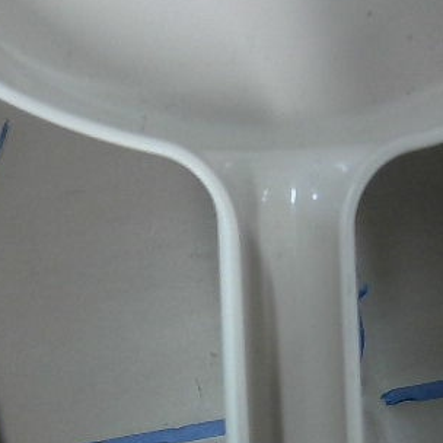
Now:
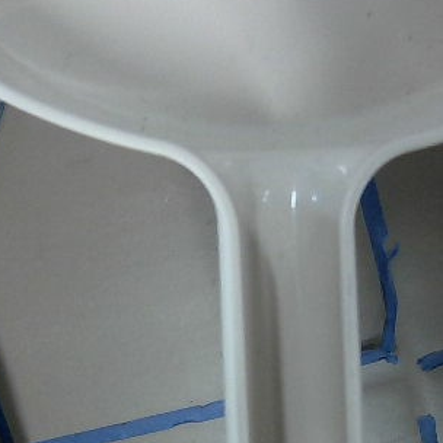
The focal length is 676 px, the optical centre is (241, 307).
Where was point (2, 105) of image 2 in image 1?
[3, 132]
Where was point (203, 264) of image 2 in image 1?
[183, 294]
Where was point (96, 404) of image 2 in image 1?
[75, 422]
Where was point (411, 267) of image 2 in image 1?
[379, 307]
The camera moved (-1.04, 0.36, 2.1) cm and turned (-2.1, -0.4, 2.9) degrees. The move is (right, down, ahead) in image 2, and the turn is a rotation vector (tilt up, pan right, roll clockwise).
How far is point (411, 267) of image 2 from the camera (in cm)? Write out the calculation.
Match in image 1: (379, 307)
Lens distortion: small
Corrected for the turn = (379, 307) rotated by (2.1, 0.4, -2.9) degrees = (383, 275)
Shift in x = 383 - 411 = -28 px
Pixels from centre = 383 - 241 = 142 px
Depth = (focal length * move right - pixels from centre * move ahead) / shift = (676 * (-1.04) - 142 * 2.1) / (-28) = (-703.04 - 298.2) / (-28) = -1001.24 / (-28) = 35.8 cm
